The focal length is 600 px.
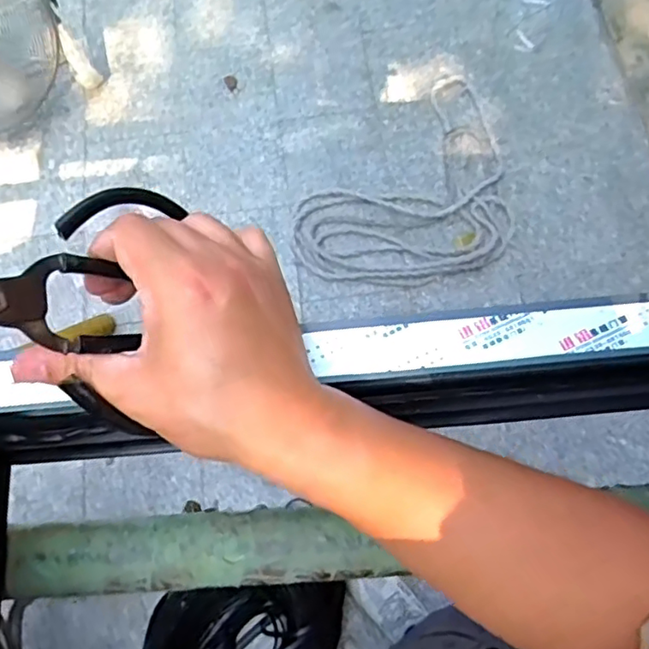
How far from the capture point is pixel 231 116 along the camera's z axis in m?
1.87

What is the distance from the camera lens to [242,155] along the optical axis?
1.81 m

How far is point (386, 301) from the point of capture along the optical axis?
65.69 inches

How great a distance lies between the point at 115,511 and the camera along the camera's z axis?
1.43m

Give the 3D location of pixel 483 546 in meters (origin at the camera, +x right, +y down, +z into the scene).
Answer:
(0.081, 0.113, 0.306)

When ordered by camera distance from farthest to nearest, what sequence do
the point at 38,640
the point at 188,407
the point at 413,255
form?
the point at 413,255
the point at 38,640
the point at 188,407

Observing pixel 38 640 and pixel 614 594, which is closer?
pixel 614 594

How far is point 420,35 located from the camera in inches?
78.40

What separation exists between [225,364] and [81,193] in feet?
5.51

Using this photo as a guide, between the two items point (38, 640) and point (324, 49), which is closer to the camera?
point (38, 640)

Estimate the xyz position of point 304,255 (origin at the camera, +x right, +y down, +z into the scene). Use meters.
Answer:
(-0.055, -0.190, 1.655)

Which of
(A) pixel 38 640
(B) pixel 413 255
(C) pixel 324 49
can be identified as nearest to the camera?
(A) pixel 38 640

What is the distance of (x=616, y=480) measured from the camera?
4.953 ft

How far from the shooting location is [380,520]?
311 millimetres

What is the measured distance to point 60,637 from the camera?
1.36 metres

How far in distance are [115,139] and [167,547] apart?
1.68 m

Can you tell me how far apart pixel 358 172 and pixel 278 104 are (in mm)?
361

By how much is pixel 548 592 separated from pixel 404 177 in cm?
156.9

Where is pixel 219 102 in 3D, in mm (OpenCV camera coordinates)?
(-332, -703, 1898)

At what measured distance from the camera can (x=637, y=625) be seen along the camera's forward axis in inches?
11.74

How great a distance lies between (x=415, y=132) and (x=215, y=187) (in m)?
0.63

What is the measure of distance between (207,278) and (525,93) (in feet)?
6.14

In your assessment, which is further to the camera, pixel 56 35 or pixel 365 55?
pixel 365 55
